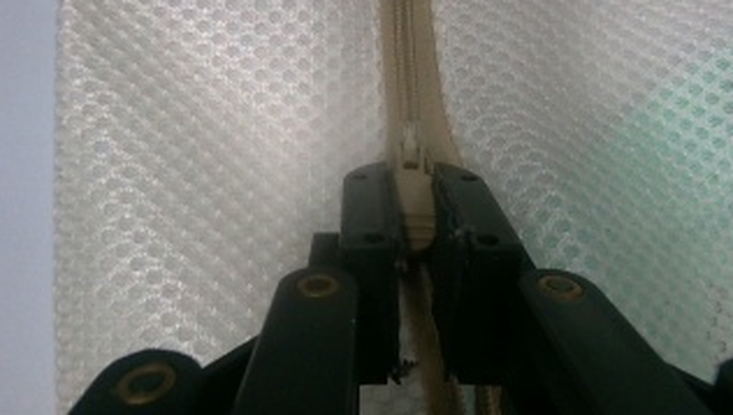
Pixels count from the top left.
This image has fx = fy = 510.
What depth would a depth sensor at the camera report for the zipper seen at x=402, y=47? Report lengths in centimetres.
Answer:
around 10.3 cm
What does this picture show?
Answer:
It shows a black gripper with its jaws around the beige pull of a zipper on a whitish mesh item.
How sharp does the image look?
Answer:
Somewhat soft and grainy
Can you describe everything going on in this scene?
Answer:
A black two-fingered gripper reaches in from the bottom and has its jaws on either side of a beige zipper pull. The zipper runs up through a pale, honeycomb-textured mesh material. A greenish tint shows through the mesh on the right, and a plain pale bluish strip is visible along the left edge.
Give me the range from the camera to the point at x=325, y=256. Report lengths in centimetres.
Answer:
around 8.2 cm
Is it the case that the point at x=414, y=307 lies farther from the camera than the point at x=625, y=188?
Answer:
nope
